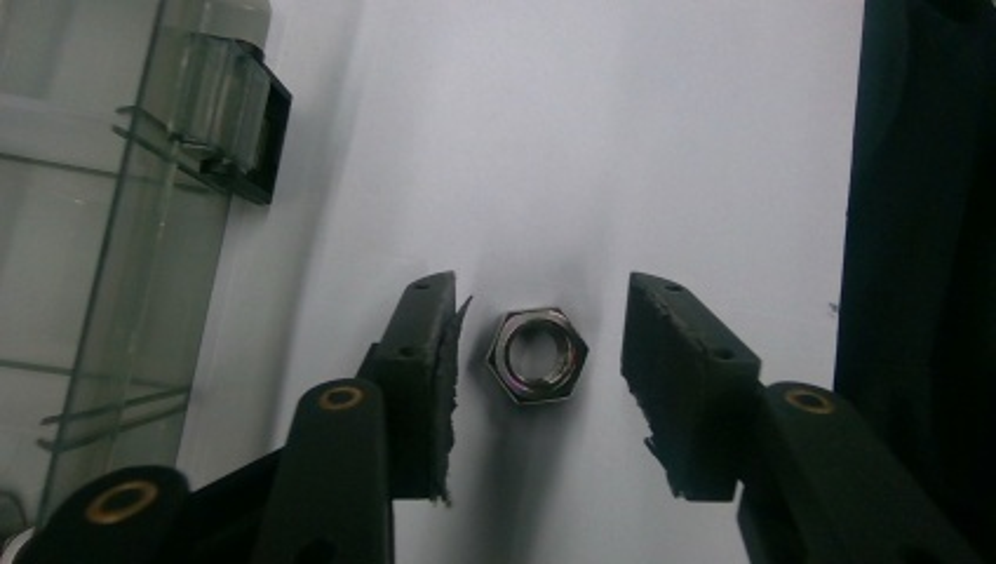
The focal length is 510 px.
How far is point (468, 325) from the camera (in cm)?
12.1
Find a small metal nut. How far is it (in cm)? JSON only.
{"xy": [548, 388], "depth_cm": 10.9}
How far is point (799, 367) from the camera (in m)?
0.128
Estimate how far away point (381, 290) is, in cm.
12.0
